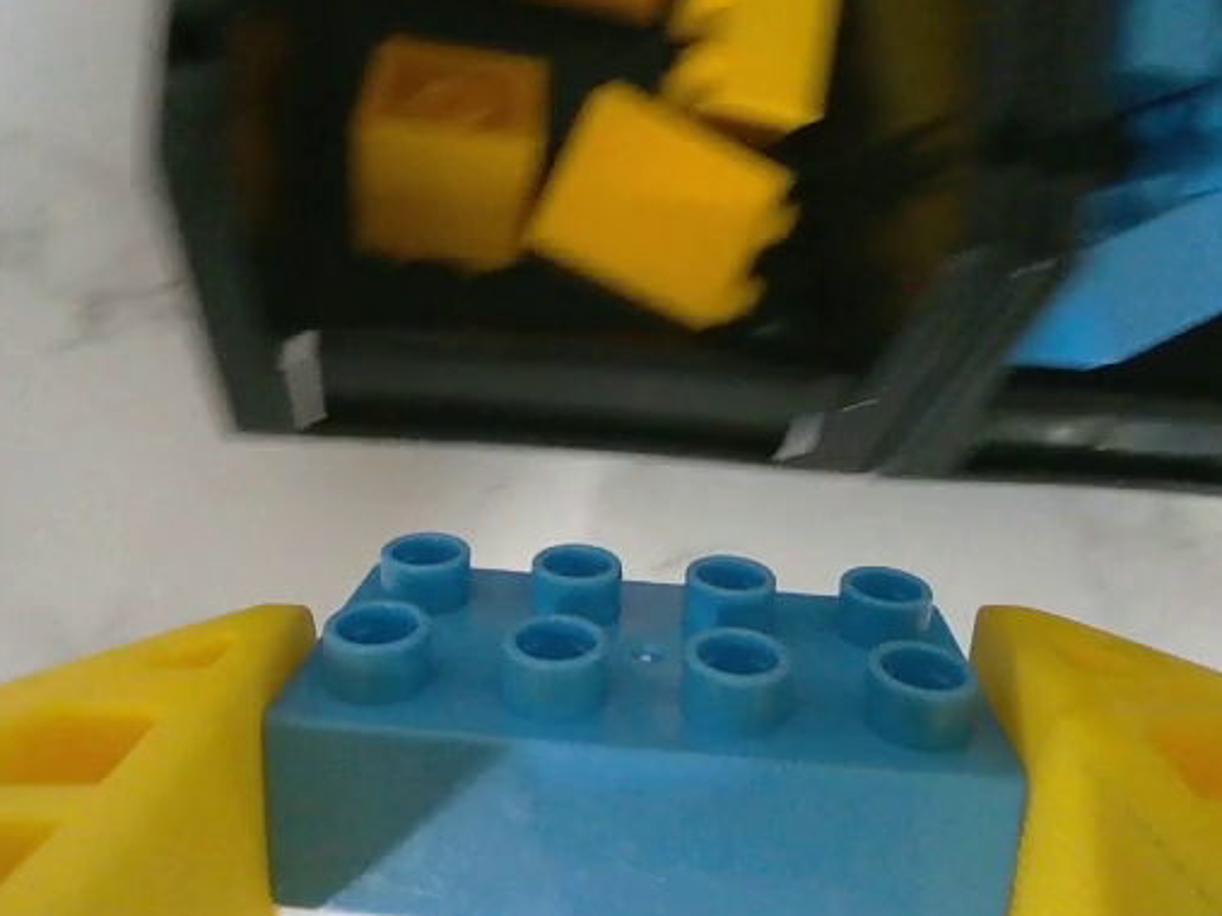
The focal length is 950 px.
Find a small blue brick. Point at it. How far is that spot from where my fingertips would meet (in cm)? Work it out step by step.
Where the fingertips would meet: pixel (637, 663), depth ≈ 9.5 cm
Small blue brick: pixel (779, 784), depth ≈ 7.7 cm
Ahead = object depth − fingertip depth = 7.7 − 9.5 = -1.8 cm
Right of the fingertips ≈ 1.1 cm
Down from the fingertips ≈ 0.4 cm
Total distance = √(ahead² + right² + down²) = √((-1.8)² + 1.1² + 0.4²) = 2.1 cm
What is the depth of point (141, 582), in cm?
19.4
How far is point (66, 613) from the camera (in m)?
0.19
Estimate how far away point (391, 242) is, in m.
0.18
